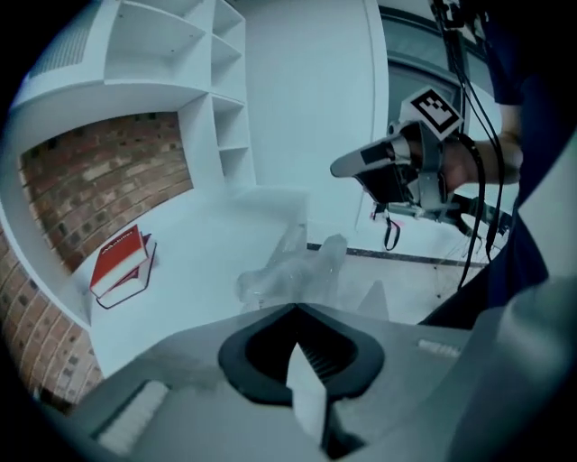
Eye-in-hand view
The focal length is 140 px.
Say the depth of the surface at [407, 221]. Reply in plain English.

The surface at [407, 221] sits about 40.8 in away.

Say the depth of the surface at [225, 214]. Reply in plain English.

The surface at [225, 214] sits about 19.8 in away.

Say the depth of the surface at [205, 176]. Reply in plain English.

The surface at [205, 176] sits about 22.7 in away.

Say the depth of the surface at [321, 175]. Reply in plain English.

The surface at [321, 175] sits about 39.9 in away.

